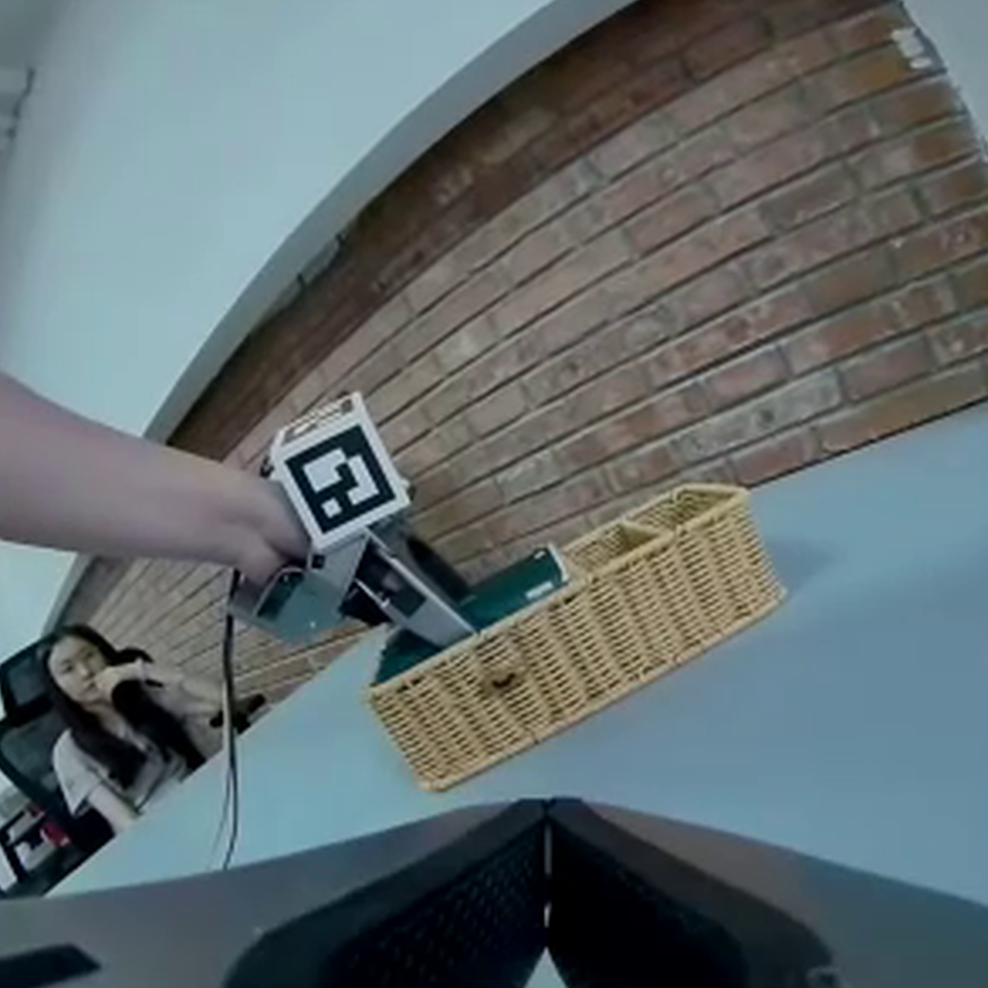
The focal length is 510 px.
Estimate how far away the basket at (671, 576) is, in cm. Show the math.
Actual size ≈ 28.9 cm
Opposite edges: (391, 736), (757, 530)
Size in the image = √((757 − 391)² + (736 − 530)²) = 420 px
Depth = focal length × actual size ÷ size in the image = 510 × 28.9 ÷ 420 = 35.1 cm
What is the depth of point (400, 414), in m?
0.881
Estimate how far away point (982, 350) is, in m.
0.504
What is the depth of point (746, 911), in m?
0.058
